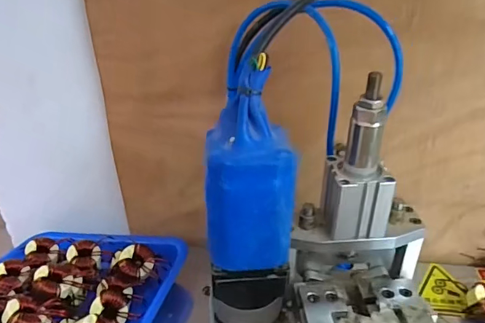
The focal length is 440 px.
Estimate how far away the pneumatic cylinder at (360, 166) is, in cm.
34.2
